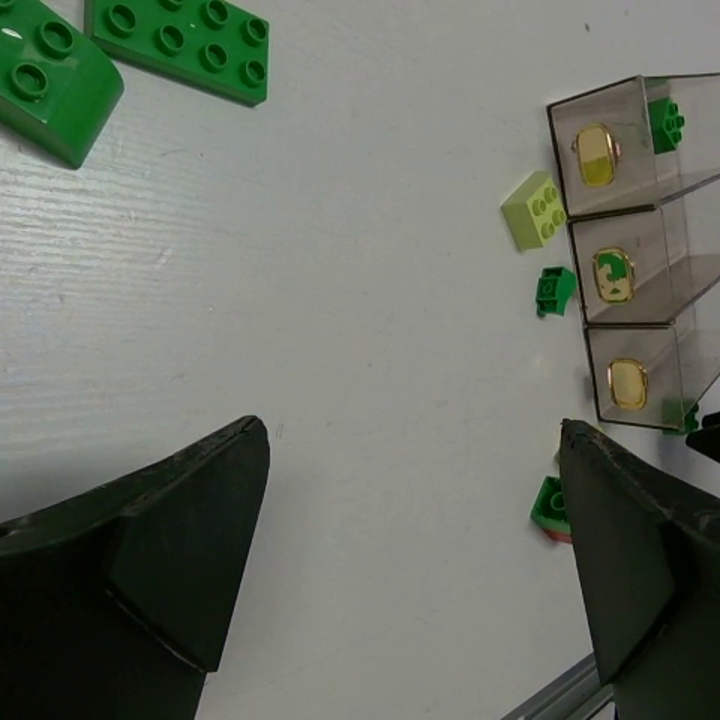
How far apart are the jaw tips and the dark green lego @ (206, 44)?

The dark green lego @ (206, 44) is located 169 mm from the end effector's fingertips.

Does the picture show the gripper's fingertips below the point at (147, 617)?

No.

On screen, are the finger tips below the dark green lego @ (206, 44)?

Yes.

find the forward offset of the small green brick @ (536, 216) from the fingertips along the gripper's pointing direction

To be level with the small green brick @ (536, 216), the gripper must still advance 215 mm.

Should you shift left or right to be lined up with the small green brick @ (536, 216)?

Compared with the jaws, the small green brick @ (536, 216) is off to the right.

